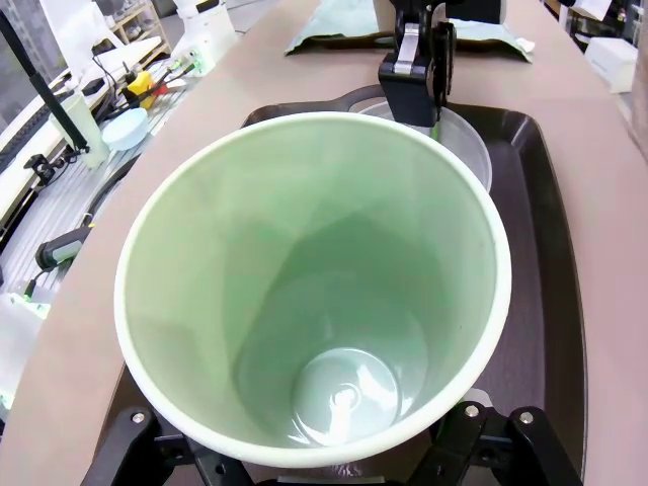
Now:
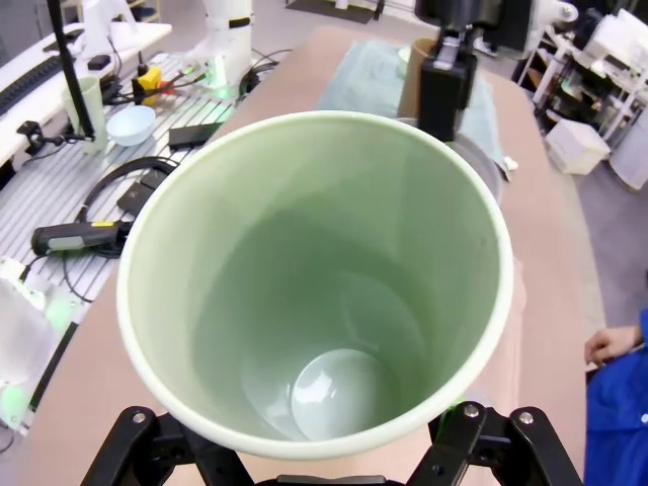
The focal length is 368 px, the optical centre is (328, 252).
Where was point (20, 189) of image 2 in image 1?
[36, 217]
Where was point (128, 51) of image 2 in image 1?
[120, 69]
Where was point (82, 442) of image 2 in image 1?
[42, 435]
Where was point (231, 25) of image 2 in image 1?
[200, 9]
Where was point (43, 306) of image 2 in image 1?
[46, 315]
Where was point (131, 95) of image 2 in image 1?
[126, 105]
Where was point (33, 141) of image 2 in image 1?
[40, 171]
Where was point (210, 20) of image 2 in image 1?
[180, 11]
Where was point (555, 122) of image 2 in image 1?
[586, 43]
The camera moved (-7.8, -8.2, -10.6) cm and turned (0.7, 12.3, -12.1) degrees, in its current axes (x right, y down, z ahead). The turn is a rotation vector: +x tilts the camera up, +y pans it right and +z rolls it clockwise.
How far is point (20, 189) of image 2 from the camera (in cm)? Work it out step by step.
Match in image 1: (36, 217)
Lens distortion: too large to triangulate
Depth ≈ 59.5 cm
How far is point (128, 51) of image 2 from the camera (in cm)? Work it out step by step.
Match in image 1: (120, 69)
Lens distortion: too large to triangulate
Depth ≈ 85.0 cm
